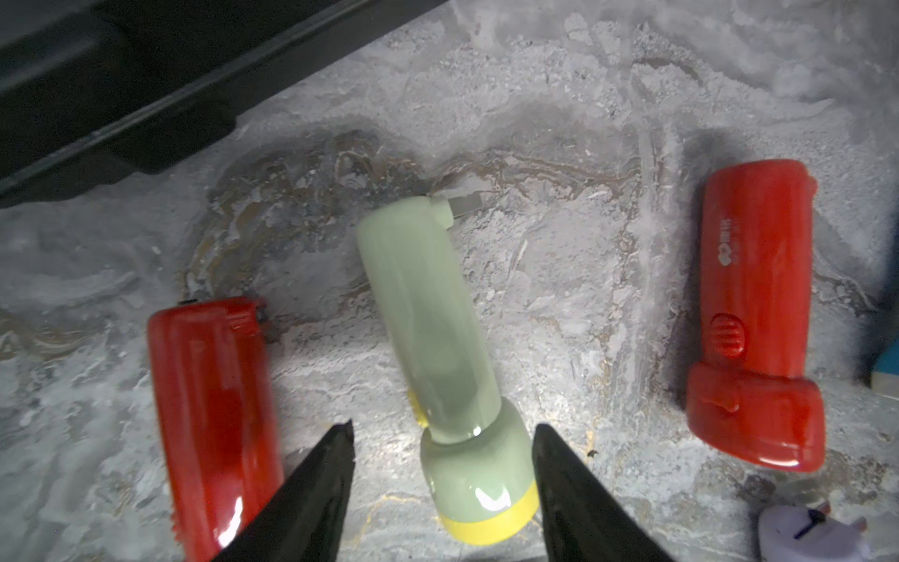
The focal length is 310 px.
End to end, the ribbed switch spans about 18mm.
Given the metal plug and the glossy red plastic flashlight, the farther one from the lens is the metal plug.
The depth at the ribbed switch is 139mm.
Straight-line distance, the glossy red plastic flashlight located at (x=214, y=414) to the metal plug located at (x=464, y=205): 125mm.
